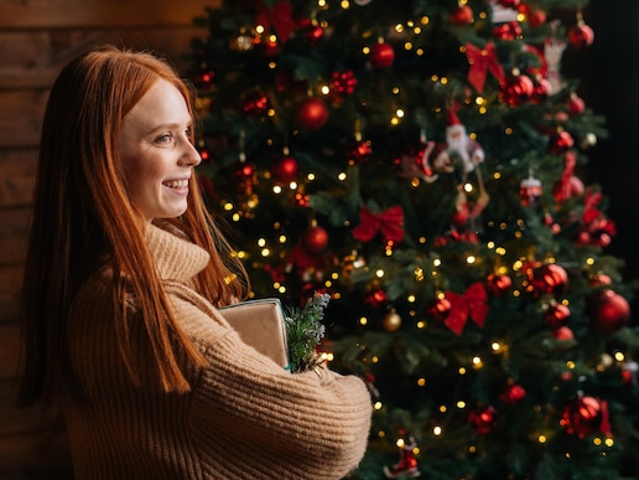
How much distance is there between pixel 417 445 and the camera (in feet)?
8.92

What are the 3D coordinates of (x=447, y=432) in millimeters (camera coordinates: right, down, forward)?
(336, 503, 2808)

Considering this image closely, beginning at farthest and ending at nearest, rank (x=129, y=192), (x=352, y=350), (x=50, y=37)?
(x=50, y=37) > (x=352, y=350) > (x=129, y=192)

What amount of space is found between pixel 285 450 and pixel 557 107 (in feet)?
5.43

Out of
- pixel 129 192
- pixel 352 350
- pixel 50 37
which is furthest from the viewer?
pixel 50 37

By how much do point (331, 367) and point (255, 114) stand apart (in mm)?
669

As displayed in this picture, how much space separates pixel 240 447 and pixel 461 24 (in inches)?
61.0

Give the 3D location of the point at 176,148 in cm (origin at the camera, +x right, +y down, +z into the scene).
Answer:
(-21, -14, 161)

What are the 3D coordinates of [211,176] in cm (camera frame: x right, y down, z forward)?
(-28, -16, 274)

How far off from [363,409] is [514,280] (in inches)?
51.3

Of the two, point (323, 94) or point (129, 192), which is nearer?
point (129, 192)

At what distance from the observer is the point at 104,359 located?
1.50m

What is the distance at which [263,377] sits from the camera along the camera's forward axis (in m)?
1.50

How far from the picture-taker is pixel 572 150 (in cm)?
324

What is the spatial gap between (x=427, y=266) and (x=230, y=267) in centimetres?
49

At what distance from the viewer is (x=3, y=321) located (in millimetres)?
3235

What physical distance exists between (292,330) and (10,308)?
182cm

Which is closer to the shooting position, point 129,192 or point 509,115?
point 129,192

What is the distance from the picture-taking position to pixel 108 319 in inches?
58.6

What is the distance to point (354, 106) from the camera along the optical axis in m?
2.74

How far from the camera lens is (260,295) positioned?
2.72m

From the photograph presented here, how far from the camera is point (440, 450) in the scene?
2.76m

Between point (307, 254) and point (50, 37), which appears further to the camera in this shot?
point (50, 37)
